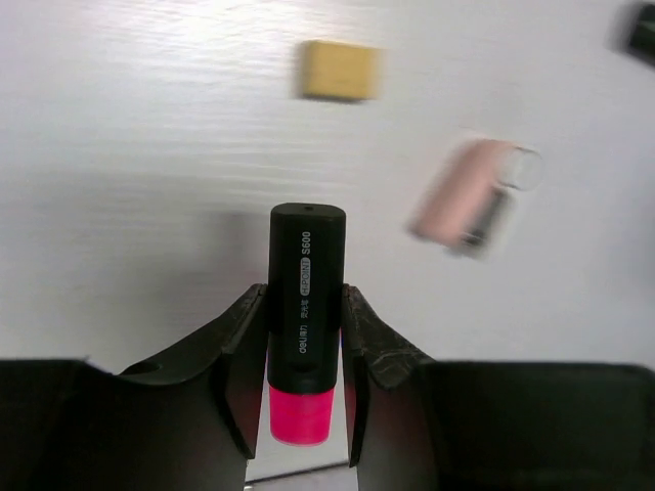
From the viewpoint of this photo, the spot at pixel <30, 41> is 5.9 inches away.
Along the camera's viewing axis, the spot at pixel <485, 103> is 8.5 inches out.
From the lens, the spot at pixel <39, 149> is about 6.4 inches away.
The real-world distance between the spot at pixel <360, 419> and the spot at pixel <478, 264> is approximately 7.9 inches.
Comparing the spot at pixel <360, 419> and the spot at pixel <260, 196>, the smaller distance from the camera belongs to the spot at pixel <360, 419>.
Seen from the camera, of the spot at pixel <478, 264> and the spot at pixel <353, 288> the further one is the spot at pixel <478, 264>.
